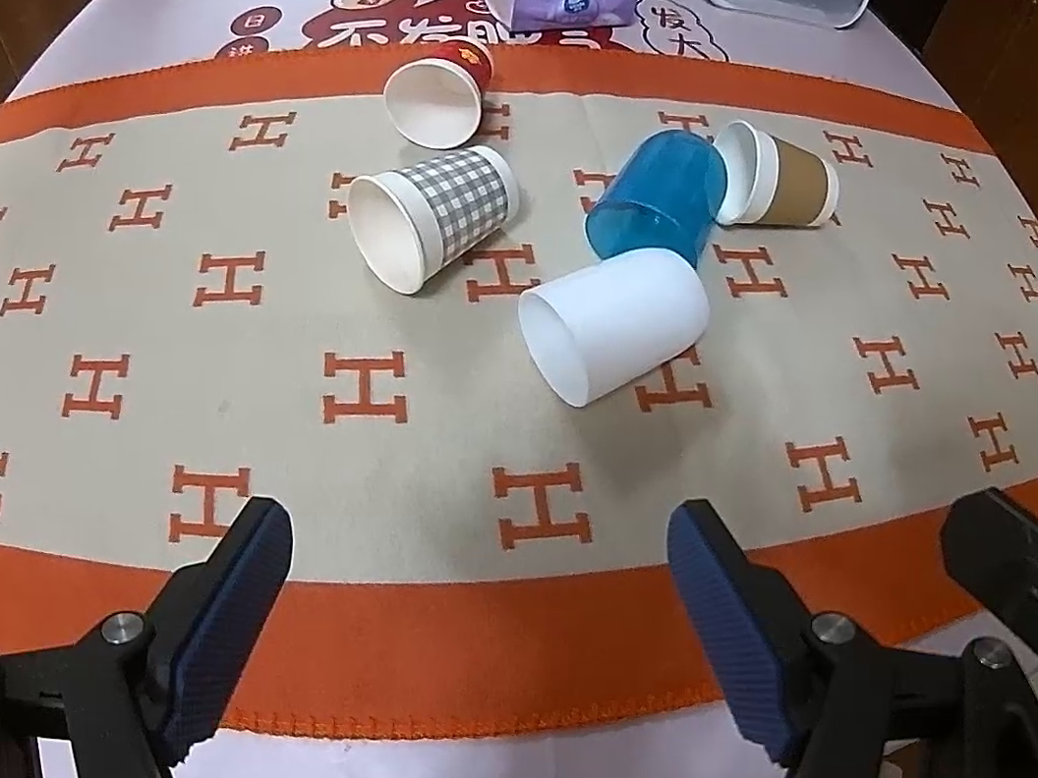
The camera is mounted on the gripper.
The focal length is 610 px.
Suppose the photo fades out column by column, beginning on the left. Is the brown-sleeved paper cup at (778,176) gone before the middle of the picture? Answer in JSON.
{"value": "no"}
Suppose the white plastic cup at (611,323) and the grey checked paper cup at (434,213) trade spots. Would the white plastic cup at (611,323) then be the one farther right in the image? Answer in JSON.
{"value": "no"}
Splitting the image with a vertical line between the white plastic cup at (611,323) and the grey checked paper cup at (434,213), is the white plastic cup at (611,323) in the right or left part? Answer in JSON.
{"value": "right"}
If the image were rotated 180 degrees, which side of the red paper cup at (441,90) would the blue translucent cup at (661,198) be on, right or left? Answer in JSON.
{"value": "left"}
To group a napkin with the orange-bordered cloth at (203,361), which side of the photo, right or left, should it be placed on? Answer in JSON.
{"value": "left"}
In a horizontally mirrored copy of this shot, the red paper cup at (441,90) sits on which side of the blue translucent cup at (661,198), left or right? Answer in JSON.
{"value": "right"}
